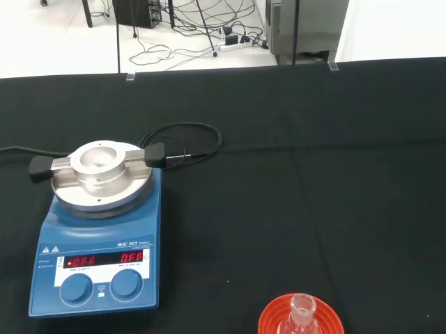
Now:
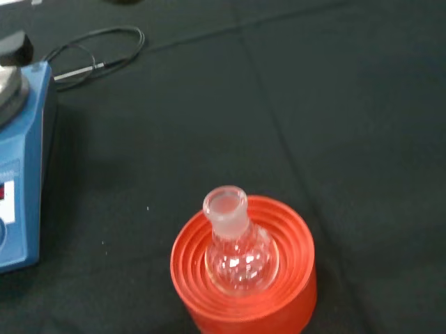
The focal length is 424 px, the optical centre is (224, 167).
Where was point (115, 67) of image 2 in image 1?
[199, 159]
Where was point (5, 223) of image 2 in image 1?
[143, 278]
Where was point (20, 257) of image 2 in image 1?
[151, 303]
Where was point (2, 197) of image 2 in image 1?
[141, 260]
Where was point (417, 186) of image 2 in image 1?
[406, 304]
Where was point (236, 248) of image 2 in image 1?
[302, 330]
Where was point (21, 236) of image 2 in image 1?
[153, 288]
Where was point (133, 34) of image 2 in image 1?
[211, 131]
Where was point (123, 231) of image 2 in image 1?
[212, 295]
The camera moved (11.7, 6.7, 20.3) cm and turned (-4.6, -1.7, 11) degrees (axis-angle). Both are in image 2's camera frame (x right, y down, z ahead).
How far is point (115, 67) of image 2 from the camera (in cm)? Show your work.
Same point in image 1: (199, 159)
Lens distortion: small
Without the rotation = (199, 159) rotated by (4.6, 1.7, -11) degrees = (207, 129)
Parallax in x = 207 - 115 = 92 px
Pixels from centre = 207 - 224 = -17 px
Depth = (focal length * move right - pixels from centre * move ahead) / parallax = (424 * 11.7 - (-17) * 20.3) / 92 = (4960.8 - (-345.1)) / 92 = 5305.9 / 92 = 57.7 cm
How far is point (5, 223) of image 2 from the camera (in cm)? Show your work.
Same point in image 1: (143, 278)
Lens distortion: small
Without the rotation = (143, 278) rotated by (4.6, 1.7, -11) degrees = (176, 254)
Parallax in x = 176 - 5 = 171 px
Pixels from centre = 176 - 224 = -48 px
Depth = (focal length * move right - pixels from centre * move ahead) / parallax = (424 * 11.7 - (-48) * 20.3) / 171 = (4960.8 - (-974.4)) / 171 = 5935.2 / 171 = 34.7 cm
